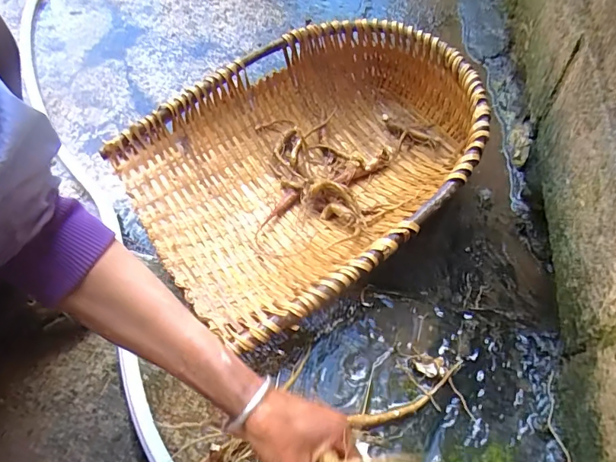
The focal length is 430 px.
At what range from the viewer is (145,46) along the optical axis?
1014mm

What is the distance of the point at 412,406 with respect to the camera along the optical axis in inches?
21.51

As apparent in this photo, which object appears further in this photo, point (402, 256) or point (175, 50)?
point (175, 50)

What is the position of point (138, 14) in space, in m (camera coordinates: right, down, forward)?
(-0.440, -0.563, 1.095)

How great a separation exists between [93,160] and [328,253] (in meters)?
0.504

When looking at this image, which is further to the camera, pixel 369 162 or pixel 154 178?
pixel 369 162

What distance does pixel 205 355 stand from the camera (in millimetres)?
363

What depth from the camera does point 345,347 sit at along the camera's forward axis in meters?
0.595

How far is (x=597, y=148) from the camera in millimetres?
528

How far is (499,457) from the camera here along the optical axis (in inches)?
20.40

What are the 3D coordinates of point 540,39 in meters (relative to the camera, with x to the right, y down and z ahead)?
(0.430, -0.354, 0.803)

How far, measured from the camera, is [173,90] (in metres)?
0.941

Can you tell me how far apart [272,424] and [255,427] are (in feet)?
0.045

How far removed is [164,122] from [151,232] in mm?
194

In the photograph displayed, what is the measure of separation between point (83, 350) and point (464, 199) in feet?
2.155

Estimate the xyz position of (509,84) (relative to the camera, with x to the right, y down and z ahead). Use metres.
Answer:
(0.429, -0.313, 0.925)

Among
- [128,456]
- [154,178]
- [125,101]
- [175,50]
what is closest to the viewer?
[128,456]

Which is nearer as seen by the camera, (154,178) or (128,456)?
(128,456)

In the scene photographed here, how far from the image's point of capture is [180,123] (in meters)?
0.747

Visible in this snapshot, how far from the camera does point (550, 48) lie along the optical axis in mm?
746

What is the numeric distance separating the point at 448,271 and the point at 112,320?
1.759ft

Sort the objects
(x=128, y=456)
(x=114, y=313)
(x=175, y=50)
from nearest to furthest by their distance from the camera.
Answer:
(x=114, y=313) < (x=128, y=456) < (x=175, y=50)

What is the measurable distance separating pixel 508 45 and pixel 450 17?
0.620 ft
